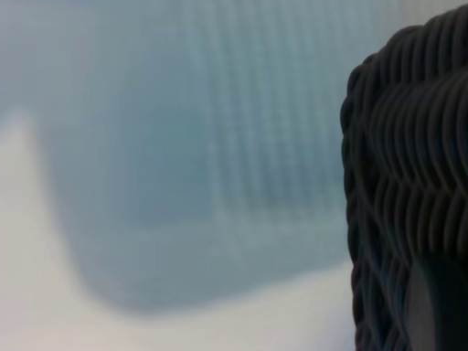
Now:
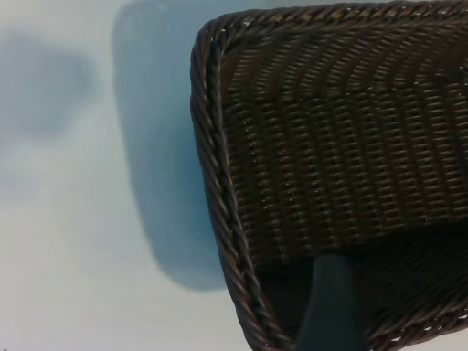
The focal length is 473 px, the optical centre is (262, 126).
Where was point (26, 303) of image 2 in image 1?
[52, 186]
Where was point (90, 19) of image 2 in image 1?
out of view
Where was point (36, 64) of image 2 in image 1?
out of view
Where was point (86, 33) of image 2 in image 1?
out of view
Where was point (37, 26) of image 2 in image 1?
out of view
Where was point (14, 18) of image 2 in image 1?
out of view
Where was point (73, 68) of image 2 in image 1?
out of view
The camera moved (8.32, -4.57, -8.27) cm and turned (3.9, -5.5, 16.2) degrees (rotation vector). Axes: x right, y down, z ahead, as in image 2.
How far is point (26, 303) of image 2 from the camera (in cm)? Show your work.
Match in image 1: (52, 186)
Lens distortion: small
With the camera's turn undone = (52, 186) rotated by (-3.9, 5.5, -16.2) degrees = (130, 265)
Shift in x = 130 - 26 = 104 px
Pixels from centre = 130 - 262 = -132 px
Depth = (focal length × move right - pixels from centre × move ahead) / shift = (473 × 8.32 - (-132) × (-8.27)) / 104 = (3935.36 - 1091.64) / 104 = 2843.72 / 104 = 27.3 cm
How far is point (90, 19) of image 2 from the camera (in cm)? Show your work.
Match in image 1: out of view, so can't triangulate
Estimated depth ≈ 34.1 cm
